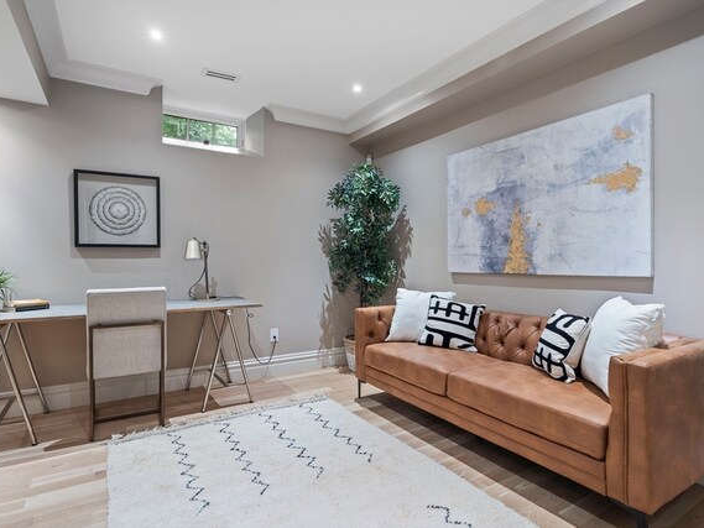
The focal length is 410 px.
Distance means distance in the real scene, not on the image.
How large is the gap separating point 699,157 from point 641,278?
670mm

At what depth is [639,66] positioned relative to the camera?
2306 mm

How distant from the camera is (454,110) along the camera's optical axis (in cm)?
345

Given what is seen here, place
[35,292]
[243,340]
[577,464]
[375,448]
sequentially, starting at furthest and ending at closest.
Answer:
[243,340], [35,292], [375,448], [577,464]

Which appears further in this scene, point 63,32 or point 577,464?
point 63,32

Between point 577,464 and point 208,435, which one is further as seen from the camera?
point 208,435

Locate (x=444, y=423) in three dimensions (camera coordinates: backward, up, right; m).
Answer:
(-2.81, -1.09, 0.63)

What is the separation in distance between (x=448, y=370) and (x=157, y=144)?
297 centimetres

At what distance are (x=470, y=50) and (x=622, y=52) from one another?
0.93m

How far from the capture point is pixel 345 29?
2.63m

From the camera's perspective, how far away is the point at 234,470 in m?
2.16

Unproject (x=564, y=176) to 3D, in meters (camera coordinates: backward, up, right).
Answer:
(-2.64, 0.56, 1.36)

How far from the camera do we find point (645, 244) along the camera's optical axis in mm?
2261

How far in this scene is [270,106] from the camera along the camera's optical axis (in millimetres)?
3910

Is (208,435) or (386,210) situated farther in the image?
(386,210)

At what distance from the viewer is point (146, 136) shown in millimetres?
3441

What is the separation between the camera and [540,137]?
2.79 m

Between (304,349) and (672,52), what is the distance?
11.7 feet

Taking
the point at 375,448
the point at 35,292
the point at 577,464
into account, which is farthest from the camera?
the point at 35,292

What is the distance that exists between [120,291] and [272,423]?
1317 mm

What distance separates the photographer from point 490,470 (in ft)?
7.18

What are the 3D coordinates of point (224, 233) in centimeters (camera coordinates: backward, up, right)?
(-379, 29, -118)

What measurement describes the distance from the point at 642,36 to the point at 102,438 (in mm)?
3984
